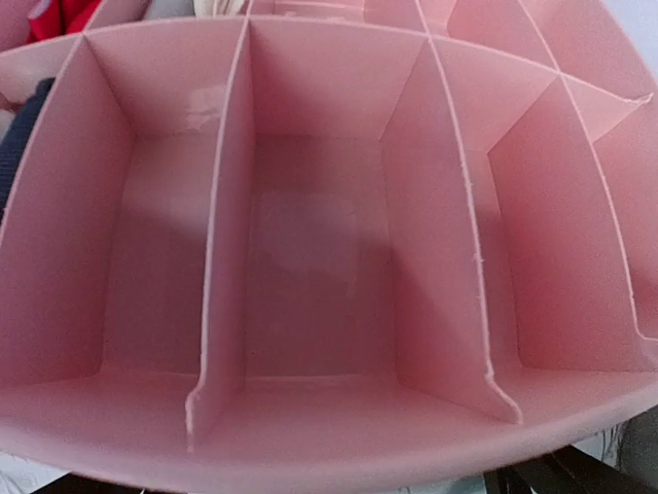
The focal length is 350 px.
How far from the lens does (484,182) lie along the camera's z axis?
13.6 cm

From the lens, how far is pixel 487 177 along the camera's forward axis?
0.449ft

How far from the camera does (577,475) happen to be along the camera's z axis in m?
0.048
